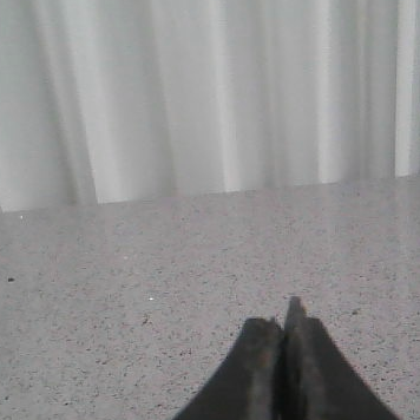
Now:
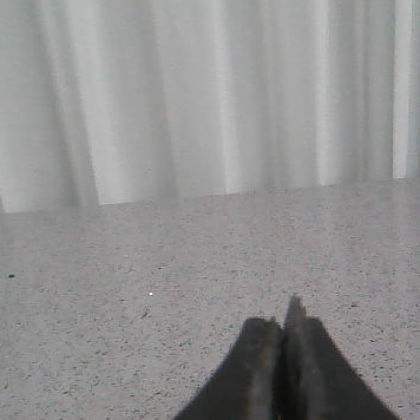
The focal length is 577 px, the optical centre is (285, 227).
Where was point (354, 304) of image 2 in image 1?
[355, 312]
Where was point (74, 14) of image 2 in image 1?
[72, 12]
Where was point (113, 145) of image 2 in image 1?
[112, 144]
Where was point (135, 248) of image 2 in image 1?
[134, 250]
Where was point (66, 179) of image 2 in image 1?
[65, 178]
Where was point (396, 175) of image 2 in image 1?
[398, 172]
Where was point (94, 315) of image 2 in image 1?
[95, 322]
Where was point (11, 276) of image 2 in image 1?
[10, 280]
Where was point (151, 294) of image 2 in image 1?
[151, 299]
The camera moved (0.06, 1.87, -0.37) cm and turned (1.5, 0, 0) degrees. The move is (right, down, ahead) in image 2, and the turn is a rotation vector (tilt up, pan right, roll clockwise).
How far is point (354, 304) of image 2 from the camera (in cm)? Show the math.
Match in image 1: (355, 312)
Lens distortion: small
With the camera's turn undone = (355, 312) rotated by (-1.5, 0, 0) degrees = (355, 327)
Disparity in y = 327 - 304 = 23 px
Pixels from centre = 327 - 227 = 100 px
Depth = (focal length * move down - pixels from centre * move ahead) / disparity = (577 * 1.87 - 100 * (-0.37)) / 23 = (1078.99 - (-37)) / 23 = 1115.99 / 23 = 48.5 cm
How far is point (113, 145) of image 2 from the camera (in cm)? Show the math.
Match in image 1: (112, 144)
Lens distortion: small
With the camera's turn undone = (112, 144) rotated by (-1.5, 0, 0) degrees = (113, 159)
Disparity in y = 159 - 145 = 14 px
Pixels from centre = 159 - 227 = -68 px
Depth = (focal length * move down - pixels from centre * move ahead) / disparity = (577 * 1.87 - (-68) * (-0.37)) / 14 = (1078.99 - 25.16) / 14 = 1053.83 / 14 = 75.3 cm
